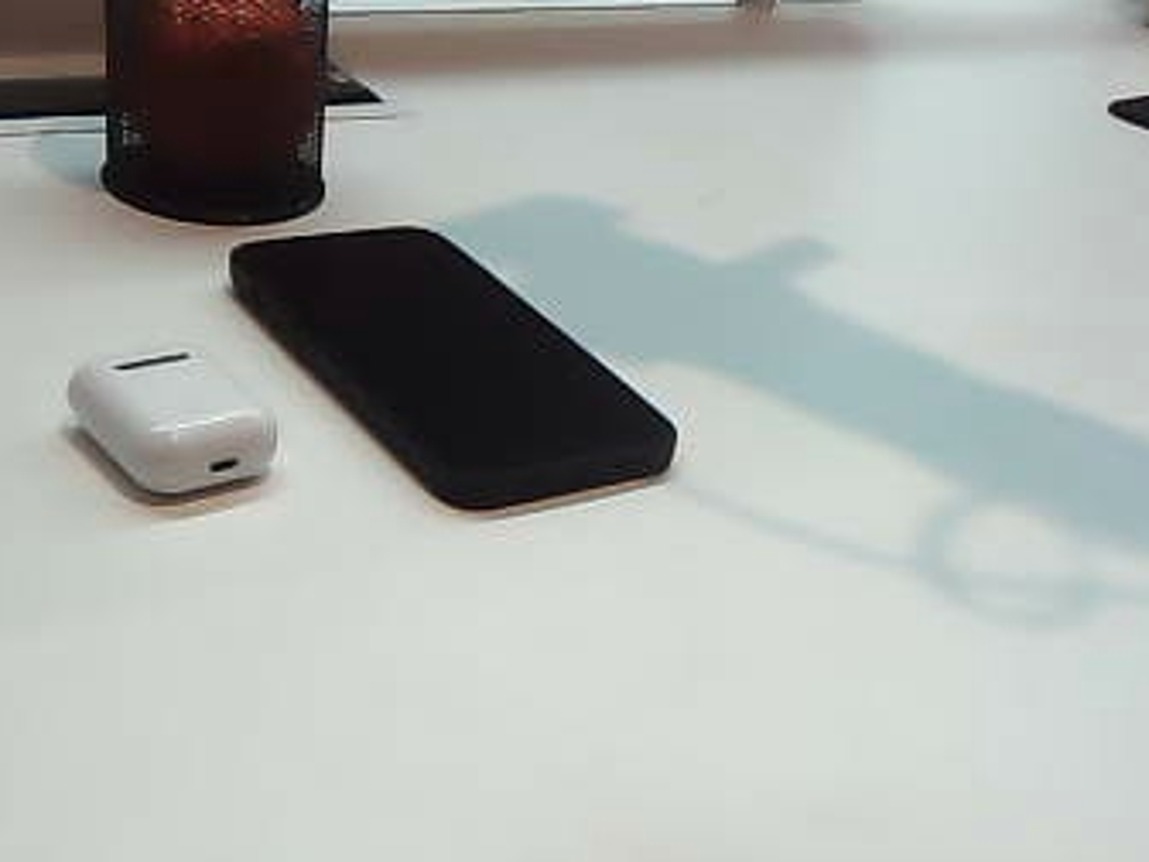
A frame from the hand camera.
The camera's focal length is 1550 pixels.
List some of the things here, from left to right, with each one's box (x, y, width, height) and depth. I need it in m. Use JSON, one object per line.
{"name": "white earbud case", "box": [68, 349, 209, 147], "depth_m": 0.401}
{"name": "black smartphone", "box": [229, 229, 448, 281], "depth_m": 0.456}

